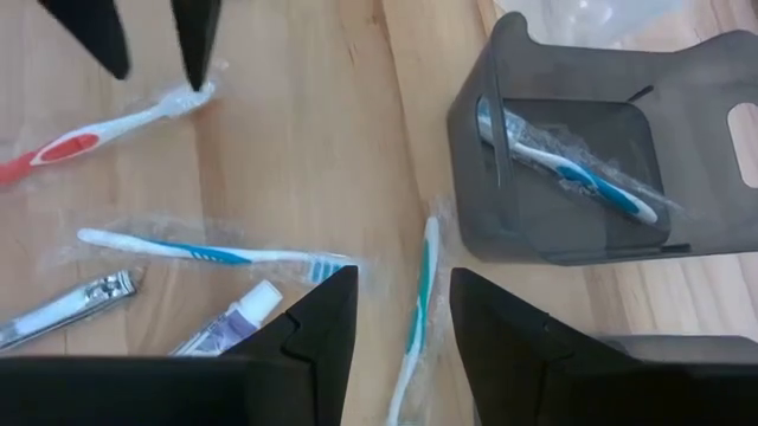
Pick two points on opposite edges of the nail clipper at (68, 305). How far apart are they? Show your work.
Physical size ≈ 1.6 cm
Opposite edges: (64, 294), (76, 321)
Size in pixels = √((76 − 64)² + (321 − 294)²) = 30 px
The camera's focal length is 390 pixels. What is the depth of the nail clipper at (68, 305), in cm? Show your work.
Distance = focal length × physical size ÷ size in pixels = 390 × 1.6 ÷ 30 = 20.8 cm
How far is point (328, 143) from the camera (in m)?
0.26
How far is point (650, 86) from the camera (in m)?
0.29
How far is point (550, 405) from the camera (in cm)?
5.7
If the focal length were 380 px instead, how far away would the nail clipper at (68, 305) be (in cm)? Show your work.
Distance = focal length × physical size ÷ size in pixels = 380 × 1.6 ÷ 30 = 20.3 cm
